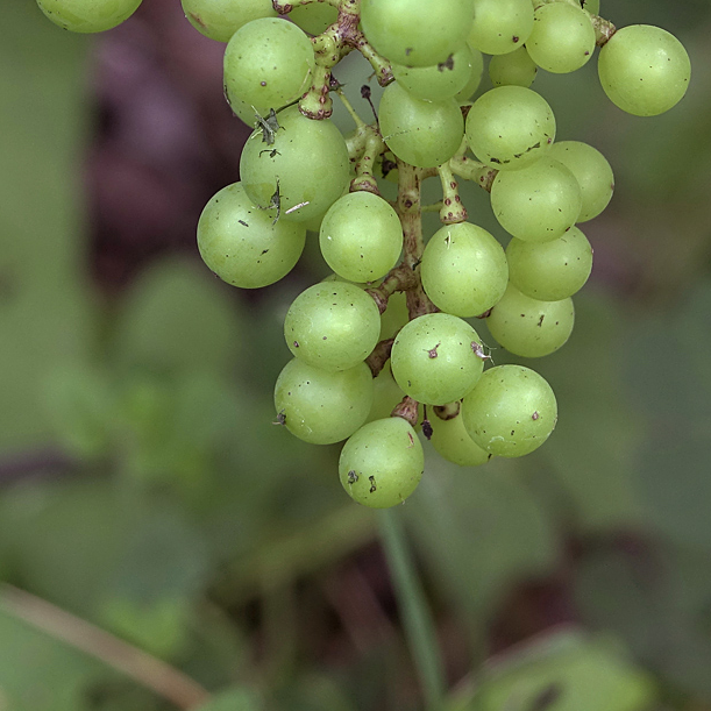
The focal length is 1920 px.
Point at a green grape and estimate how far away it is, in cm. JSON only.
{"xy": [296, 166], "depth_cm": 24.2}
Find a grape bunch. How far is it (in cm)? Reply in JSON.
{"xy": [422, 75], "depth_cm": 23.3}
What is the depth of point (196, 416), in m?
0.463
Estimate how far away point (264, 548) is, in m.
0.476
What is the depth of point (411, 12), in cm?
22.2
